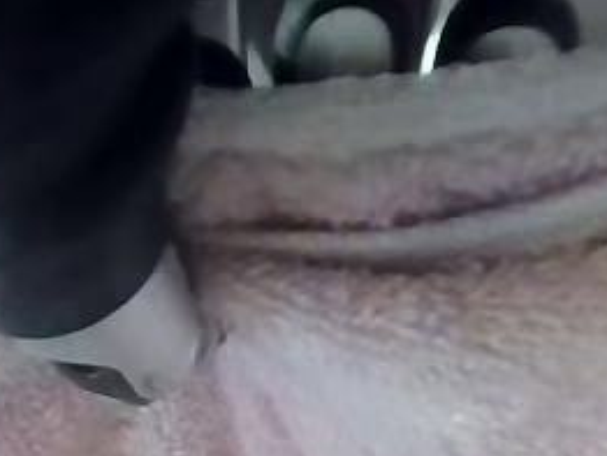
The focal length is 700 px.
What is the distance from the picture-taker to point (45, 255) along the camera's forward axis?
0.074 m

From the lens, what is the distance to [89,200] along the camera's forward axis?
71 millimetres

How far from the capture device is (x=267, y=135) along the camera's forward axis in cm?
11.1

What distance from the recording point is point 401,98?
0.372 feet

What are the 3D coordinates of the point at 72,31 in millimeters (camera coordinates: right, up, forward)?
(-18, 15, 53)

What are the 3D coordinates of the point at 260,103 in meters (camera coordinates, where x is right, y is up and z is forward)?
(-0.007, 0.019, 0.110)

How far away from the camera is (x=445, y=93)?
0.114 meters

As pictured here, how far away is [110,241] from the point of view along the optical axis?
0.078 meters

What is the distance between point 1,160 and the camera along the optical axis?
58mm

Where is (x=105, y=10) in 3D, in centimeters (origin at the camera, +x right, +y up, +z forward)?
(-1.6, 1.7, 5.5)

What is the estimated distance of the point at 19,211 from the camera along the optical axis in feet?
0.218

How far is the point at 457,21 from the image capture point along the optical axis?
11.6cm
